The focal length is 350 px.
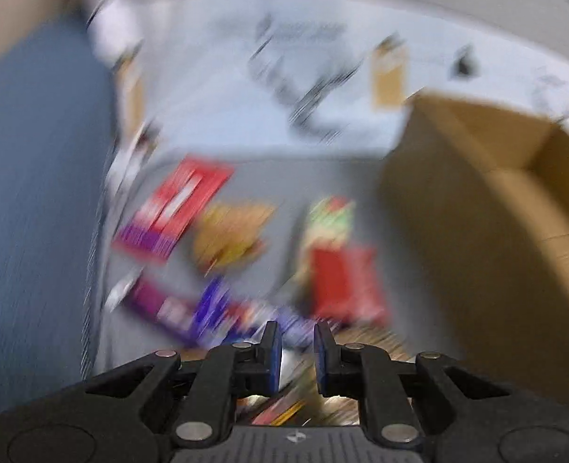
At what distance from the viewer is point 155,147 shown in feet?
1.365

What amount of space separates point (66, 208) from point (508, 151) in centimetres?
51.8

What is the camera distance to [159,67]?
1.477ft

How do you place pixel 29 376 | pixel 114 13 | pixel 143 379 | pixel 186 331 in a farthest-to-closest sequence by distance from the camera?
pixel 114 13, pixel 186 331, pixel 29 376, pixel 143 379

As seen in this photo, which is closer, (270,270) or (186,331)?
(186,331)

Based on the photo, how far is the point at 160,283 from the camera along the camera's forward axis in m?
0.281

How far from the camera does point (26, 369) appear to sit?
0.122 m

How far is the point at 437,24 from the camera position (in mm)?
505

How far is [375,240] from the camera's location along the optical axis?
1.123 feet

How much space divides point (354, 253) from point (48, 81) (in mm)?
304

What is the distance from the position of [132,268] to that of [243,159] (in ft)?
0.618

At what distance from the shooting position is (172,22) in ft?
1.391

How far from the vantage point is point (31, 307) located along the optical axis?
141mm

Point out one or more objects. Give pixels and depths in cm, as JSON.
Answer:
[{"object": "red packet", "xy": [179, 207], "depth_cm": 33.5}, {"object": "blue cushion", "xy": [12, 223], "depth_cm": 14.6}, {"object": "yellow-brown bag", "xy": [231, 237], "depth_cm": 26.8}]

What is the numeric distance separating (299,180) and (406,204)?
121mm

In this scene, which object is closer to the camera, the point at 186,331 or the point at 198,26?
the point at 186,331

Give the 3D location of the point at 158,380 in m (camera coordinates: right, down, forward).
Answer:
(-0.031, 0.036, 0.077)

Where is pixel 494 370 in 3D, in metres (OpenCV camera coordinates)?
(0.167, 0.110, 0.228)
